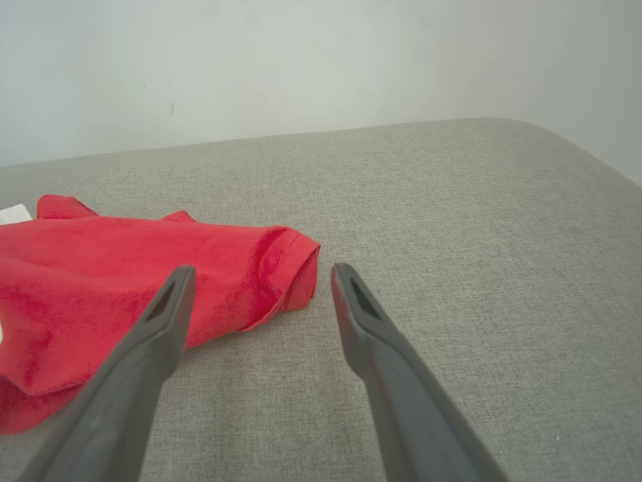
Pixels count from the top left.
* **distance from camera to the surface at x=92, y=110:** 0.502 m
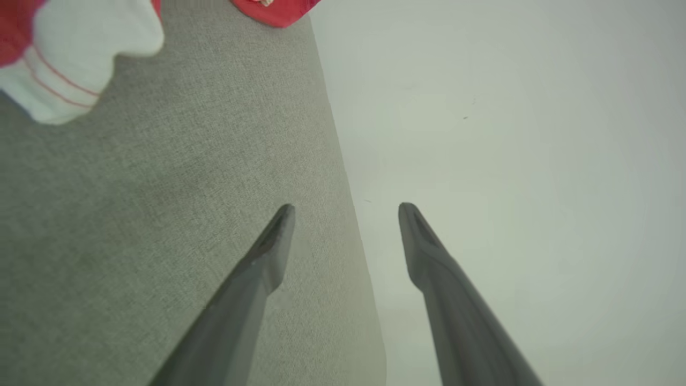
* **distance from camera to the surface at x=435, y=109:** 0.559 m
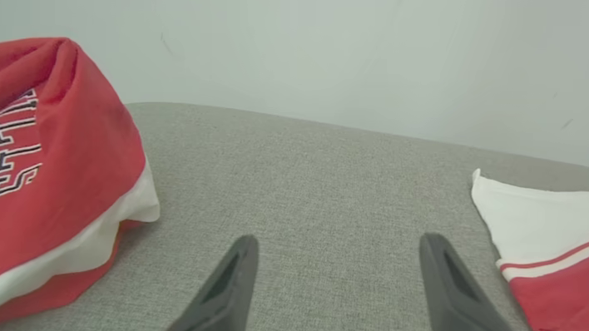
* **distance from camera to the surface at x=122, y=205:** 0.216 m
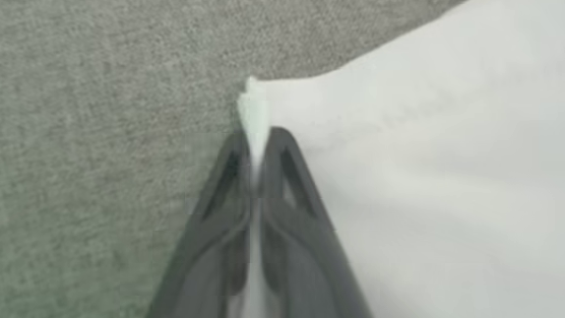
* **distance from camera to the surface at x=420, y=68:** 0.112 m
